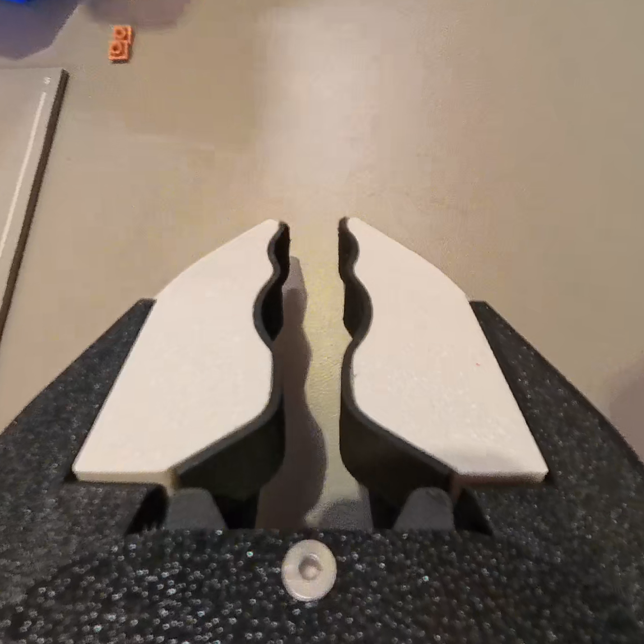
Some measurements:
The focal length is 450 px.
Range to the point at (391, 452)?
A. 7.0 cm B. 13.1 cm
A. 7.0 cm
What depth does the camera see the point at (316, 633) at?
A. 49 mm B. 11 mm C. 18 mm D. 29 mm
A. 49 mm
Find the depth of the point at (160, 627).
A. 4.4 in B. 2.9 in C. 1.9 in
C. 1.9 in
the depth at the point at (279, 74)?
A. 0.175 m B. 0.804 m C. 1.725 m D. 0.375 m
A. 0.175 m
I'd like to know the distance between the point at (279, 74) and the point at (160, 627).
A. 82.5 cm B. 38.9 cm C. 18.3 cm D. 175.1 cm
C. 18.3 cm
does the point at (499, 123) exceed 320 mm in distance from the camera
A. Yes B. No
B. No
